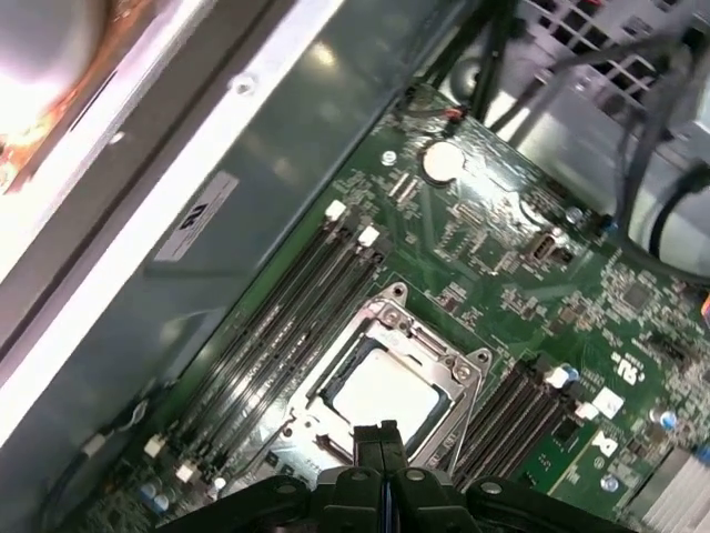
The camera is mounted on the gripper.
Straight-line distance, the spot at <94, 22> to the spot at <621, 192>? [millimetres] Digits only. 285
Depth of the case wall at <212, 146> from the viewer? [millimetres] Digits only. 81
What margin of depth does the spot at <94, 22> have over the spot at <521, 504>? [millimetres] Digits only. 145
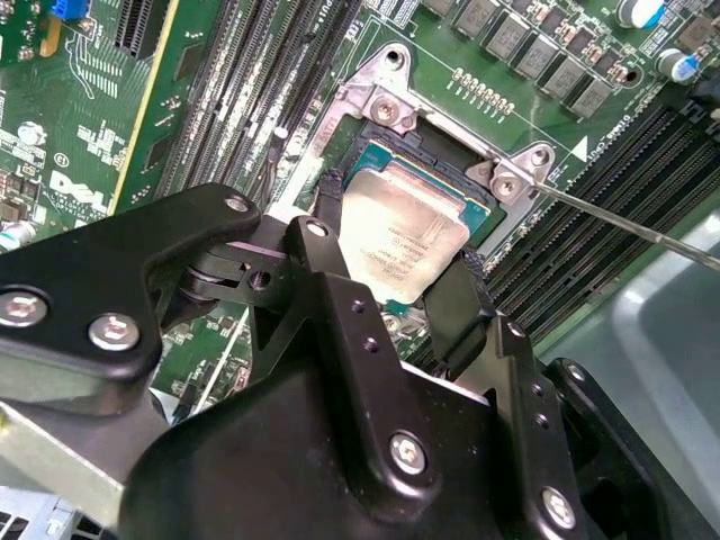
Straight-line distance, the spot at <251, 433> to the spot at <377, 293>? [millimetres] Digits only. 103
Depth of the spot at <294, 239> from the viewer? [millimetres] Digits only. 106
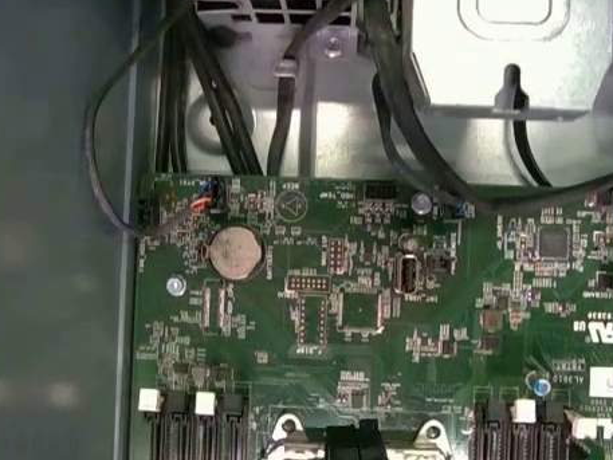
Straight-line distance, the spot at <57, 368> to the green motherboard at <435, 331>? [millimetres] Digits only. 132
Depth of the spot at <57, 368> from the viewer? [millimetres] Digits only. 160
